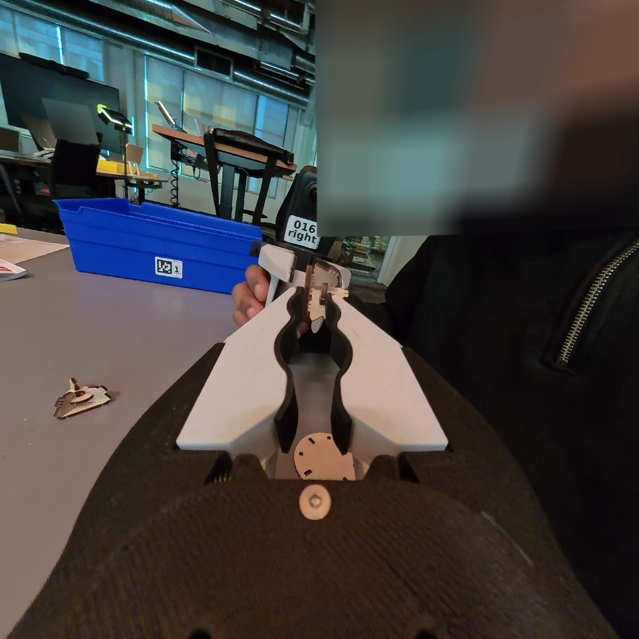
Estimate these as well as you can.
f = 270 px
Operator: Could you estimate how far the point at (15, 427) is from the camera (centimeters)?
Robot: Roughly 17.9 centimeters from the viewpoint.
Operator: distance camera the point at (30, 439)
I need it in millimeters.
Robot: Estimated at 175 millimeters.
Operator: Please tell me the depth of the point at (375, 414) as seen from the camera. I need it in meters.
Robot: The depth is 0.071 meters.
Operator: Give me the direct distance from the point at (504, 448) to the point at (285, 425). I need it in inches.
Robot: Looks like 2.1 inches.
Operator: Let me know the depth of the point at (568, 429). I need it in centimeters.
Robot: Looks like 16.9 centimeters.
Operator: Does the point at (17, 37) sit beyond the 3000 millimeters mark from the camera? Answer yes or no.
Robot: Yes
